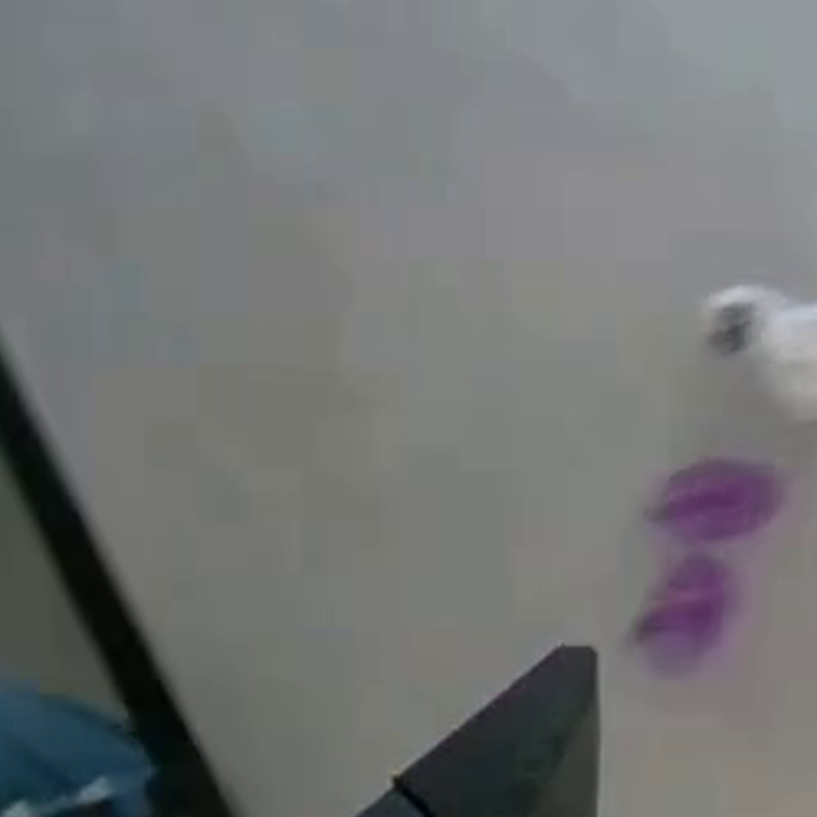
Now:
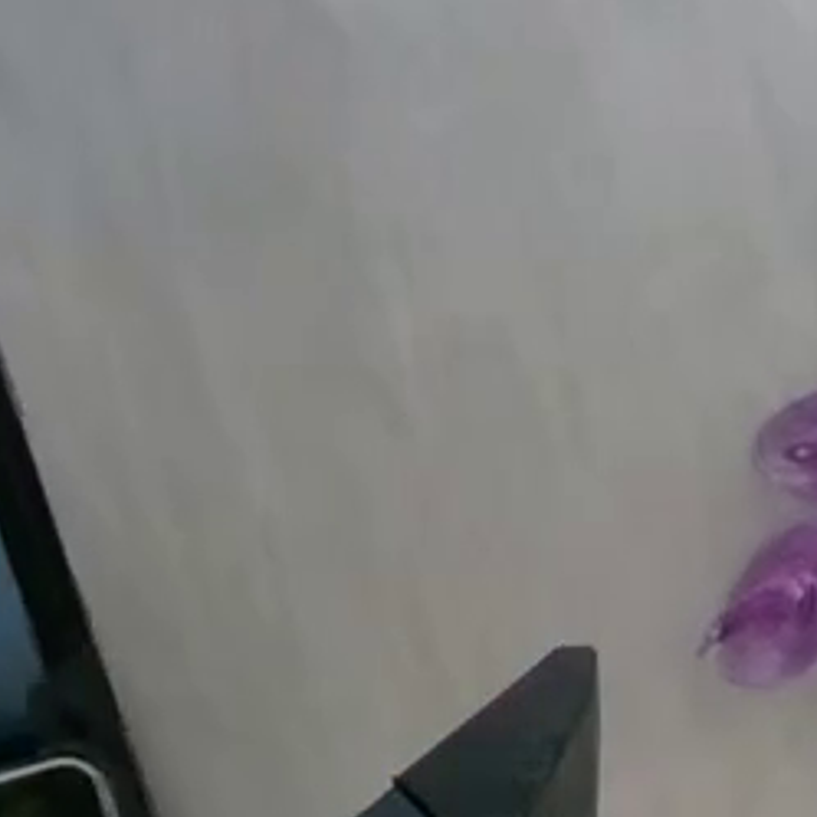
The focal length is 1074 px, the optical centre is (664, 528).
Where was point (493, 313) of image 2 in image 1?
[458, 447]
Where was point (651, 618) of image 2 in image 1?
[597, 641]
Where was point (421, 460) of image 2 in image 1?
[422, 558]
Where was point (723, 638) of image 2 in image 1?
[641, 638]
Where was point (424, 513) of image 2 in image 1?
[430, 595]
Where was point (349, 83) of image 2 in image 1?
[334, 301]
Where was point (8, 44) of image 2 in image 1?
[71, 299]
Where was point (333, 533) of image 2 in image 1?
[365, 621]
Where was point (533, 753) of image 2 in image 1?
on the gripper
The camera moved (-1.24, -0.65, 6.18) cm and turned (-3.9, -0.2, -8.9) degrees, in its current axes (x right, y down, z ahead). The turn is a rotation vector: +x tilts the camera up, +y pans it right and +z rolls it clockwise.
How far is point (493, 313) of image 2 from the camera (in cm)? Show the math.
Match in image 1: (458, 447)
Lens distortion: small
Without the rotation = (458, 447) rotated by (3.9, 0.2, 8.9) degrees = (481, 342)
Shift in y = 342 - 313 = 29 px
Pixels from centre = 342 - 528 = -186 px
Depth = (focal length * move down - pixels from centre * move ahead) / shift = (1074 * (-0.65) - (-186) * 6.18) / 29 = (-698.1 - (-1149.48)) / 29 = 451.38 / 29 = 15.6 cm
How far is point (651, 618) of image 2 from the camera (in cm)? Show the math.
Match in image 1: (597, 641)
Lens distortion: small
Without the rotation = (597, 641) rotated by (3.9, 0.2, 8.9) degrees = (590, 556)
Shift in y = 556 - 618 = -62 px
Pixels from centre = 556 - 528 = 28 px
Depth = (focal length * move down - pixels from centre * move ahead) / shift = (1074 * (-0.65) - 28 * 6.18) / (-62) = (-698.1 - 173.04) / (-62) = -871.14 / (-62) = 14.1 cm
